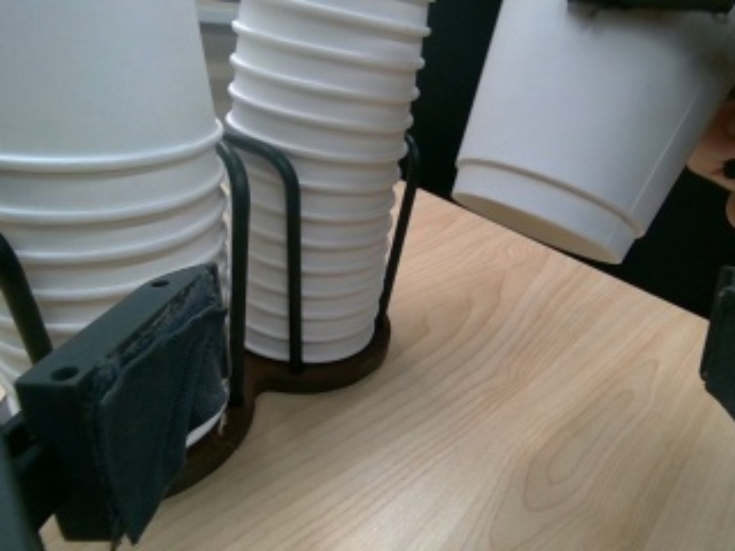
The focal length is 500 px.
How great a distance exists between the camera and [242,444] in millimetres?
239

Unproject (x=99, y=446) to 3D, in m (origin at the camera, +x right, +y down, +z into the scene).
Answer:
(-0.033, 0.021, 0.065)

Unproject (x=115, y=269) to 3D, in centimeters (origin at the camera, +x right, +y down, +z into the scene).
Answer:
(-7.8, -0.2, 16.2)

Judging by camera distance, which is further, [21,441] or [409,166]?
[409,166]

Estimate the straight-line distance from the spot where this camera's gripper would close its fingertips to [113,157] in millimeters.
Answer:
105

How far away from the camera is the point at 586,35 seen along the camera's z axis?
0.388ft

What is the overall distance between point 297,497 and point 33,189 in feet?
0.500

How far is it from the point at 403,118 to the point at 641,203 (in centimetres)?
13.2

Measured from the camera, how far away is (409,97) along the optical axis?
0.227 m

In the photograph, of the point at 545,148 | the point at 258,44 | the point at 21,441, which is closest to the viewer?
the point at 21,441

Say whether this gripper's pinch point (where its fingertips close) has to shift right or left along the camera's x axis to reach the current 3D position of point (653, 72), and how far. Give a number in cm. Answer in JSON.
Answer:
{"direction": "right", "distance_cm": 5.0}

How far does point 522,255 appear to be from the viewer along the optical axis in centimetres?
45.1

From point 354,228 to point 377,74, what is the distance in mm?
71

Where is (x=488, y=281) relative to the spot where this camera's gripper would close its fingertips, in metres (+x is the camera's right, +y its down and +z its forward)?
(0.079, 0.003, 0.292)

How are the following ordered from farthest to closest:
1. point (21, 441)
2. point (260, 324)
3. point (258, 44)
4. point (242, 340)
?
point (260, 324) → point (242, 340) → point (258, 44) → point (21, 441)

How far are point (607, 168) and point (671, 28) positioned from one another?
35 millimetres

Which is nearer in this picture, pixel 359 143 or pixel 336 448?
pixel 359 143

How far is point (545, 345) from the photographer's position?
331mm

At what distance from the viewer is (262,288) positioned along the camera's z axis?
0.825 ft

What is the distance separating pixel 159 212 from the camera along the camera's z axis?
6.35 inches

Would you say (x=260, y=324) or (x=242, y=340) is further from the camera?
(x=260, y=324)

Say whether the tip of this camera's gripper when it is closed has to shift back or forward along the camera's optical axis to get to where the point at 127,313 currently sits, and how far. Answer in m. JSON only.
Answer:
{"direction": "back", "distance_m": 0.033}

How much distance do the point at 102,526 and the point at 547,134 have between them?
120 mm

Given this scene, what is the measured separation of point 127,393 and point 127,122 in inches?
4.14

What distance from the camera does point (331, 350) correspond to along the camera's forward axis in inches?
10.74

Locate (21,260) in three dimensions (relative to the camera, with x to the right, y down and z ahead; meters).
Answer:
(-0.097, -0.004, 0.150)

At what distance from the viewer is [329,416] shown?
0.258 meters
